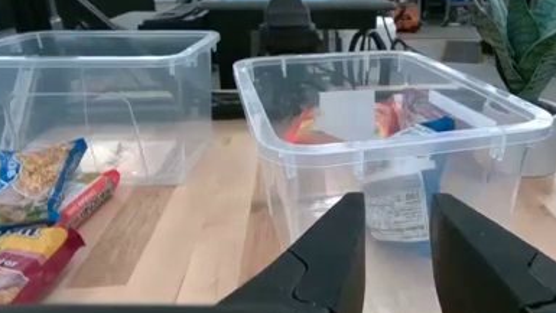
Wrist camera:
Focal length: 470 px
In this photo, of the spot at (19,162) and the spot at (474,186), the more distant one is the spot at (19,162).
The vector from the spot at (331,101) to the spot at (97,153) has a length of 266 millimeters.
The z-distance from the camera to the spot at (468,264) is 76 millimeters.
